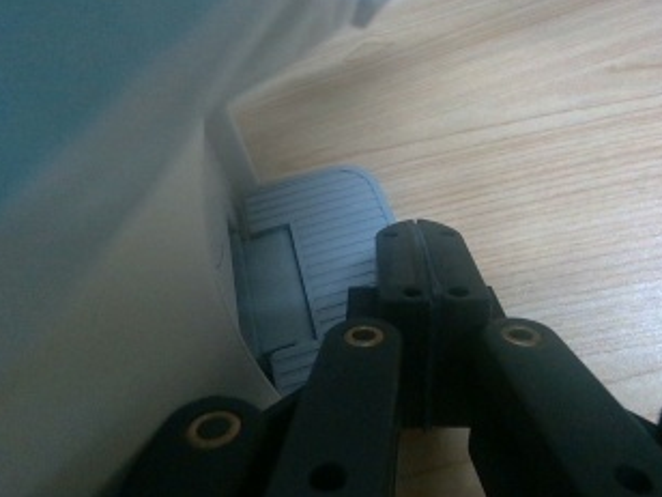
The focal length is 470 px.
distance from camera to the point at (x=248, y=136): 18.5cm.
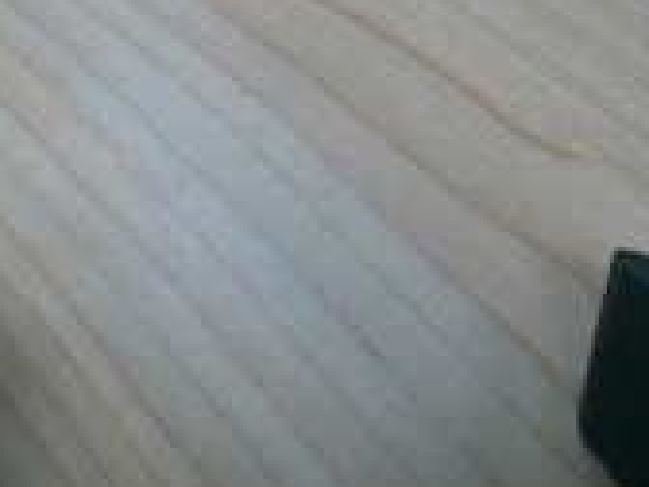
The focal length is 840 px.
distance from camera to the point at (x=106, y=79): 12.5cm.
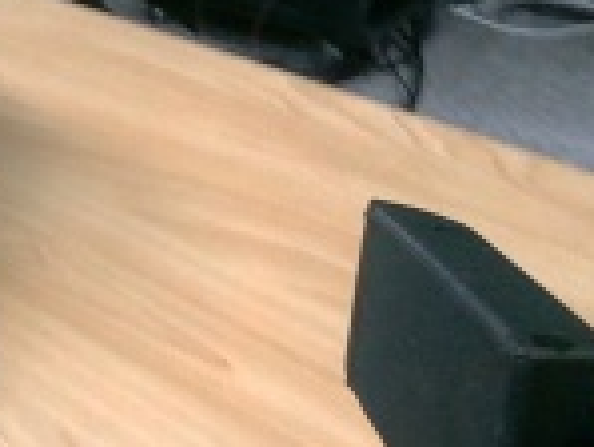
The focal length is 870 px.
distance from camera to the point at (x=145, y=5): 155.9cm.
